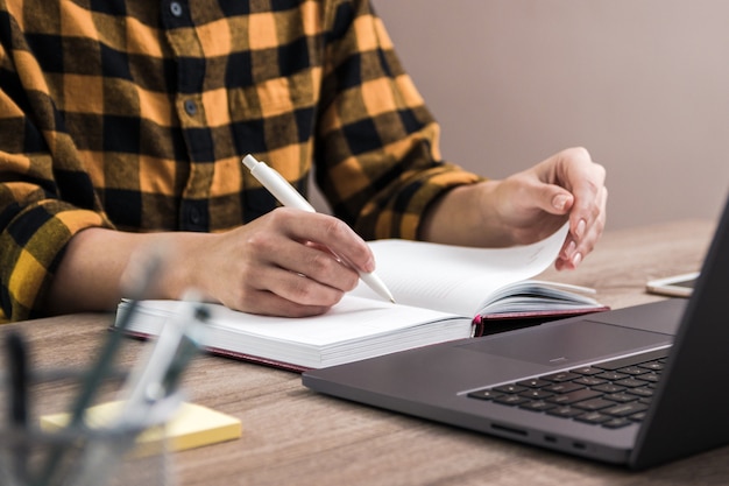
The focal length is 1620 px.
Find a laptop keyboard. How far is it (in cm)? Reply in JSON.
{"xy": [587, 391], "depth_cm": 84.4}
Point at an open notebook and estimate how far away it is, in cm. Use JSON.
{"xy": [407, 324], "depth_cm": 97.5}
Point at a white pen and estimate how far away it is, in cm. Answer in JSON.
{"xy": [303, 205], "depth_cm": 109.5}
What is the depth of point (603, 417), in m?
0.798
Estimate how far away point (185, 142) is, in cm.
139.9
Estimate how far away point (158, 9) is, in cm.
139.0
